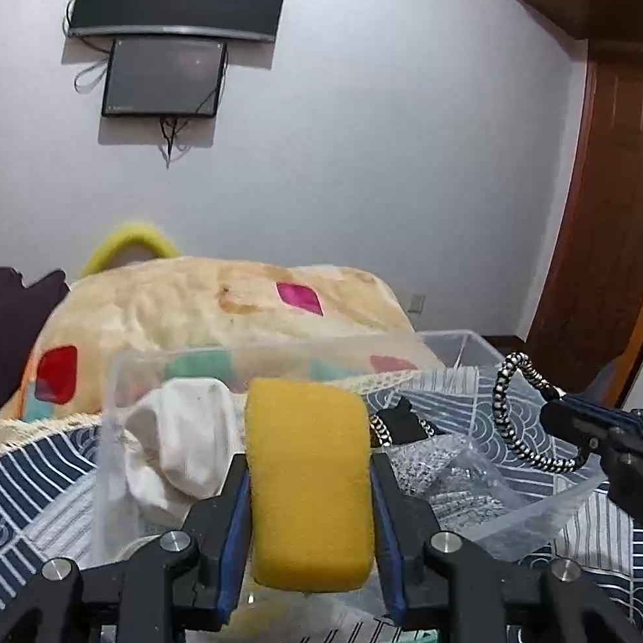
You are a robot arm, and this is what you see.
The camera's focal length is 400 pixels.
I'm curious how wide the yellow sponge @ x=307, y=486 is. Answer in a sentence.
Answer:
The estimated width of the yellow sponge @ x=307, y=486 is 0.033 m.
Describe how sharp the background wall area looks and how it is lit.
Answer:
The wall is evenly lit with soft indoor light and looks slightly grainy.
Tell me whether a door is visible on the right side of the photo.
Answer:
Yes, a brown one.
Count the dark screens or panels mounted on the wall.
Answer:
There are two dark panels on the wall.
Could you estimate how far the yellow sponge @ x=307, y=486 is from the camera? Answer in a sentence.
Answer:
The z-distance from the camera to the yellow sponge @ x=307, y=486 is 0.104 m.
